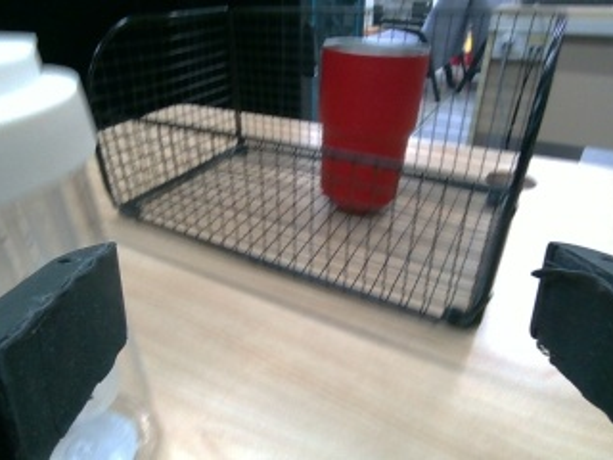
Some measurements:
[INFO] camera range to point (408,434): 8.0 in
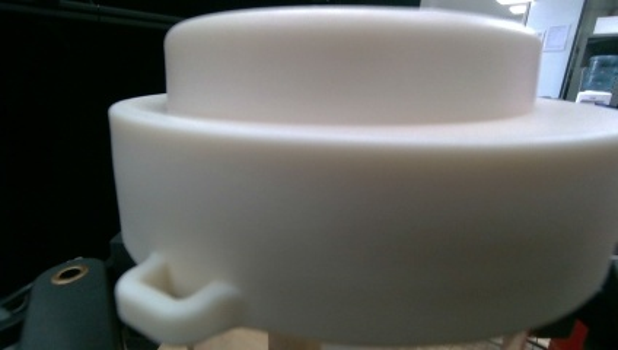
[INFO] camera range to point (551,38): 141.2 in
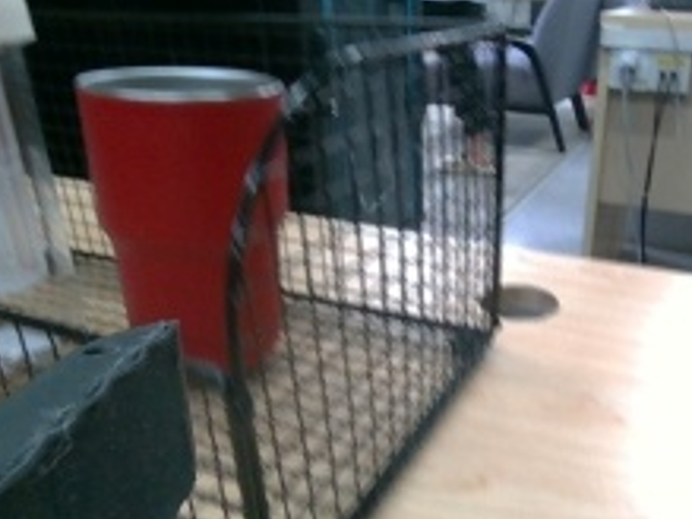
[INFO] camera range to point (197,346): 13.1 in
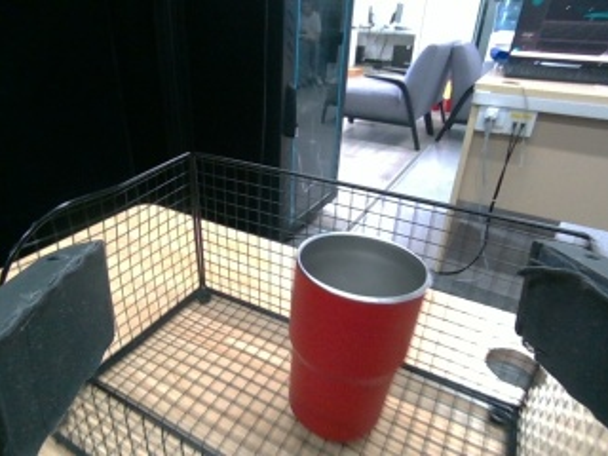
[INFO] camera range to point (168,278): 18.9 in
